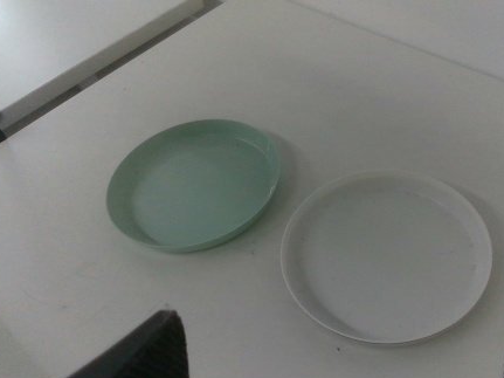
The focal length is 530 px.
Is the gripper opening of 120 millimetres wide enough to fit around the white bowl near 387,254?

no

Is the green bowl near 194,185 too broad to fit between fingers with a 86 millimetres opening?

yes

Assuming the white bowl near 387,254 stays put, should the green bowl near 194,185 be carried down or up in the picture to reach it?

down

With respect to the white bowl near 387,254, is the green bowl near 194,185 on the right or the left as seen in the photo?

left

